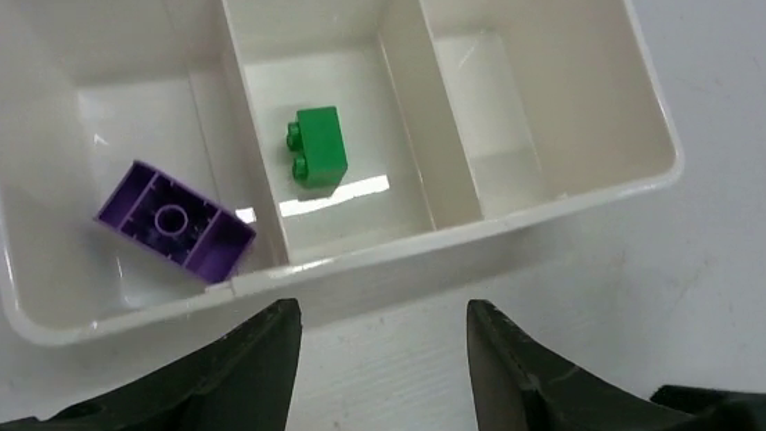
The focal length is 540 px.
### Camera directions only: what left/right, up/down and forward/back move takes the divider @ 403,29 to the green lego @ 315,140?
1.6 inches to the left; 2.3 inches down; 0.6 inches back

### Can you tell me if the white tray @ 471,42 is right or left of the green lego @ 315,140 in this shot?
right

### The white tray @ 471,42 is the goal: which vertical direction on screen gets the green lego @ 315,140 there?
up

